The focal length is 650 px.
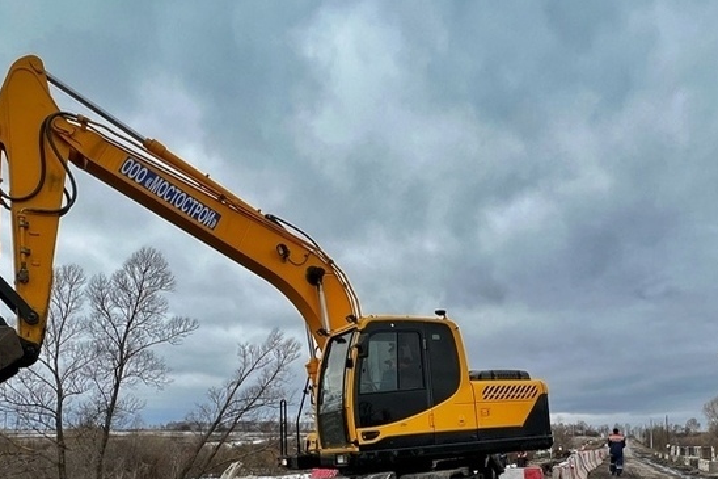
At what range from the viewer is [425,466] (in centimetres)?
851

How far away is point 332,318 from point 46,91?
4372mm

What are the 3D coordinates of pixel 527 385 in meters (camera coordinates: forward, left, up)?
(9.54, -2.61, -2.26)

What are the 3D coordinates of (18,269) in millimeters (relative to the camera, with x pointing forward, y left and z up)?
(7645, 3540, -416)

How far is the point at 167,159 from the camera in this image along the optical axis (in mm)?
9154

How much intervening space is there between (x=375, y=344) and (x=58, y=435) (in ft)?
39.6

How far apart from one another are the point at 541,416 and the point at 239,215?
5497 millimetres

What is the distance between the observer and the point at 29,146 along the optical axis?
8.19 m

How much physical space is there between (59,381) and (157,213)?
34.8 feet

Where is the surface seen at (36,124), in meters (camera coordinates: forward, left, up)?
(8.30, 3.54, 1.19)

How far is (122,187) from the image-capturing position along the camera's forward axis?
29.3ft

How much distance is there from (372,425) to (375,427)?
4 centimetres

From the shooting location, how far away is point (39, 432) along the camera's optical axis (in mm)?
17089

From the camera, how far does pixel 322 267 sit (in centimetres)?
992

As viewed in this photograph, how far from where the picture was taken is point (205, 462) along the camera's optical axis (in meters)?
18.9

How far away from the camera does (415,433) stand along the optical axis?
826cm

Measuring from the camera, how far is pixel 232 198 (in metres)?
9.41
